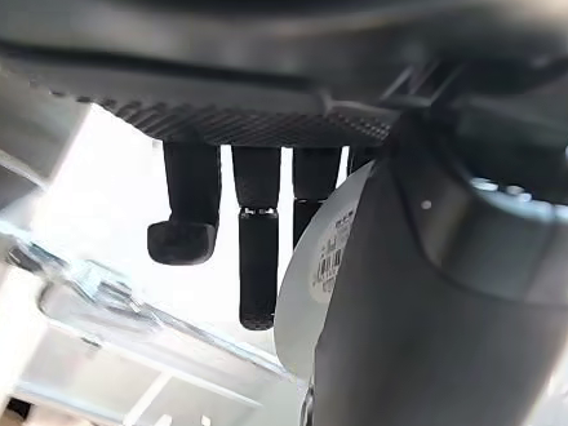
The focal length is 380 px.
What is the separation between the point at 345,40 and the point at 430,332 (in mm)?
38

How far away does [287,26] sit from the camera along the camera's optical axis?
1.73 inches

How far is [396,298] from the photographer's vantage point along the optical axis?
0.053 metres

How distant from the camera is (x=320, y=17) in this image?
0.043 metres

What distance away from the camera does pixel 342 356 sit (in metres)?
0.064

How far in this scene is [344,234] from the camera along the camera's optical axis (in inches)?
3.70

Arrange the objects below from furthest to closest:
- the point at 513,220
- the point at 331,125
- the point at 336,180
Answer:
the point at 336,180
the point at 331,125
the point at 513,220

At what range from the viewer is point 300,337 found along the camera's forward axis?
0.104m

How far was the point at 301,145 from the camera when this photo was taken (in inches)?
3.57

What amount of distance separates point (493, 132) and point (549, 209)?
12 millimetres

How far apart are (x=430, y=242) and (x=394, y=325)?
0.046ft

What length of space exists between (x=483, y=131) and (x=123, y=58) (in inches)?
1.75

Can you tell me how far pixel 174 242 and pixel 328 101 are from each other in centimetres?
9.4

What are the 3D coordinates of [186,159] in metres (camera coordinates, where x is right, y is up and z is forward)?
(-0.032, 0.018, 0.132)

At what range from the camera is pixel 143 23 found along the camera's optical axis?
0.045m

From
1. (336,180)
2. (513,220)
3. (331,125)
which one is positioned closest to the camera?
(513,220)

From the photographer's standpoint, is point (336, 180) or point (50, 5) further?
point (336, 180)

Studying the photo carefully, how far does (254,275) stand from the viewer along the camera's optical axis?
15.2 centimetres

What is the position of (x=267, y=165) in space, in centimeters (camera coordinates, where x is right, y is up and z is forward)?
(-0.6, 1.7, 14.1)

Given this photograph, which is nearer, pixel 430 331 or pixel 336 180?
pixel 430 331

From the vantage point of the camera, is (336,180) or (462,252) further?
(336,180)

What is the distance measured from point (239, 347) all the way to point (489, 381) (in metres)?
0.512

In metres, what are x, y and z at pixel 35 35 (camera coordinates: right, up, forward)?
(-0.028, 0.020, 0.046)
